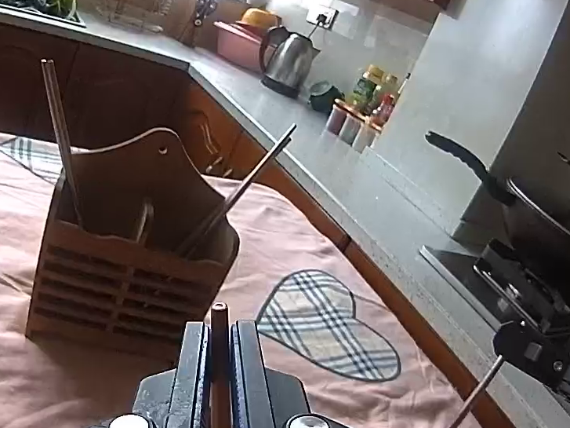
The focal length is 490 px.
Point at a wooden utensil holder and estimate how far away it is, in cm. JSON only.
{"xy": [109, 290], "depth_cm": 37.0}
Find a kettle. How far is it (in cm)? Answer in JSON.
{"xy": [287, 56], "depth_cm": 164.9}
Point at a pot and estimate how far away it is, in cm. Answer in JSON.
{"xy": [557, 239], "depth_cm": 63.5}
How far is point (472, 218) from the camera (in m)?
0.951
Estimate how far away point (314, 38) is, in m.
1.864
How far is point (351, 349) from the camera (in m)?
0.539
